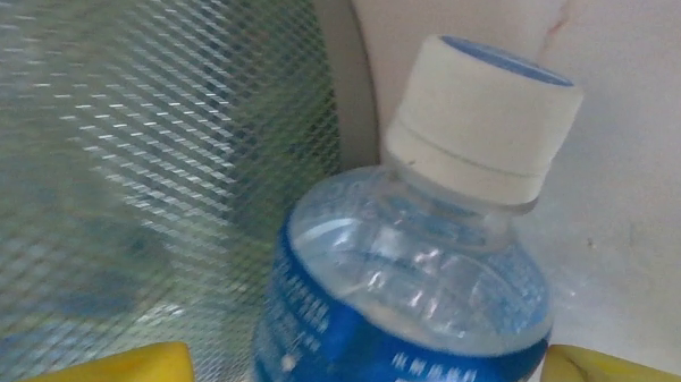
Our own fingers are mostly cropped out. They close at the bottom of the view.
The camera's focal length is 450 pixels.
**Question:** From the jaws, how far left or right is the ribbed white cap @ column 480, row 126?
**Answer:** 1.8 cm right

